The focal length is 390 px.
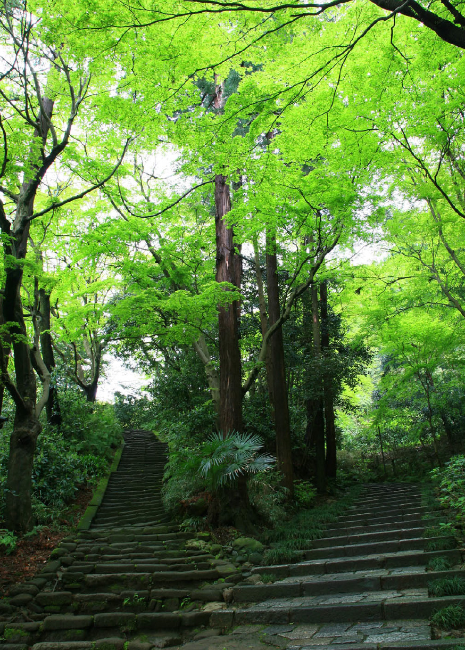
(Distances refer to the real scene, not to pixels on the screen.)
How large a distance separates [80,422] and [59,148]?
306 inches

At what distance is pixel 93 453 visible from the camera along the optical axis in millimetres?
11633

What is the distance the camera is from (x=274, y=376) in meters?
10.0

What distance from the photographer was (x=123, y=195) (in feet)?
30.5

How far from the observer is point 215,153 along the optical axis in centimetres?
654

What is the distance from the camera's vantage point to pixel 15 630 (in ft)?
14.1

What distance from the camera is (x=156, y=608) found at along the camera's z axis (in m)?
4.79

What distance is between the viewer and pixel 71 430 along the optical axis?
11.1 metres

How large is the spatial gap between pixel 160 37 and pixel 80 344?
16264mm

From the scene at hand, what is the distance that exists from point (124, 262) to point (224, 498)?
17.8ft

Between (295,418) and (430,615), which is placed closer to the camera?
(430,615)

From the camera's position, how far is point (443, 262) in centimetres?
1134

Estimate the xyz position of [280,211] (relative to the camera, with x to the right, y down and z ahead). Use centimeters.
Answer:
(94, -223, 768)

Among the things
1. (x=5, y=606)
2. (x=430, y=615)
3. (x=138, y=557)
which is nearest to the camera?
(x=430, y=615)

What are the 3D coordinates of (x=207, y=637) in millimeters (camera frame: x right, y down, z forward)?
(-255, 3215, 4008)

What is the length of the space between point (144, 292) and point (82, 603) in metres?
5.60

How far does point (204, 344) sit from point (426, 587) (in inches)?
317

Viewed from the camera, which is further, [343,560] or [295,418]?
[295,418]

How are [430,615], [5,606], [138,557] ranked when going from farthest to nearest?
[138,557] > [5,606] > [430,615]

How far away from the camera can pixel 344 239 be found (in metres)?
8.24

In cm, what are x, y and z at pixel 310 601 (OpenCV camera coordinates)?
(83, 291, 410)

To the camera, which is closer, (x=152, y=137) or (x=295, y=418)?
(x=152, y=137)

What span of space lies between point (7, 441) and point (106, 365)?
452 inches
